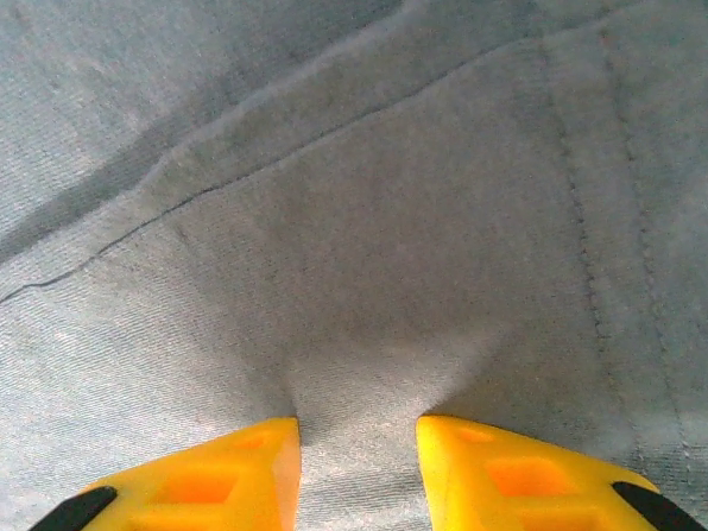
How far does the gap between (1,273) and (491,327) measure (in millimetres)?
92

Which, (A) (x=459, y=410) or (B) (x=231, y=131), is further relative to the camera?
(A) (x=459, y=410)

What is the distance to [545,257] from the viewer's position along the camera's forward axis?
0.07 meters

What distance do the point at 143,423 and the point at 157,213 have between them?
0.193 ft

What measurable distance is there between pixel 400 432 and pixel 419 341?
0.082 ft

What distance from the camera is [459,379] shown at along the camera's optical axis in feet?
0.27

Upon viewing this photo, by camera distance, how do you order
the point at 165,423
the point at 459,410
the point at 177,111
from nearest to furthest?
the point at 177,111 < the point at 459,410 < the point at 165,423

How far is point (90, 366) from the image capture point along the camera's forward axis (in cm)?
10.0

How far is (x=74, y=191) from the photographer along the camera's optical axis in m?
0.07

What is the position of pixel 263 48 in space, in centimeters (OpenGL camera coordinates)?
(-1.1, 2.7, -5.7)

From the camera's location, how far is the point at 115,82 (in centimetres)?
6.3

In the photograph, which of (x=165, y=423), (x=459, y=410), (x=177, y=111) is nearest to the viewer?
(x=177, y=111)

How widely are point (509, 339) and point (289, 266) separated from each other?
0.123ft

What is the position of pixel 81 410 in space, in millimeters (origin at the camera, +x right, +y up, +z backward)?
(-65, -34, -110)

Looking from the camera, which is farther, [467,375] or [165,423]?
[165,423]

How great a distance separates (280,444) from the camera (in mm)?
78

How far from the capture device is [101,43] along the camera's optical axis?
6.1 centimetres

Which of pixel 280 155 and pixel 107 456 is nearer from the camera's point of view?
pixel 280 155

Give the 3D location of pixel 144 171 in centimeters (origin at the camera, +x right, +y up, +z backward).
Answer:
(-3.2, 1.4, -7.1)

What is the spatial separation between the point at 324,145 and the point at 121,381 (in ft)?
0.24

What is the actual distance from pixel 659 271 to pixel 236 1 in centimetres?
6.6

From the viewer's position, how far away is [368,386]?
8.8cm

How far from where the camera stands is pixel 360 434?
97mm
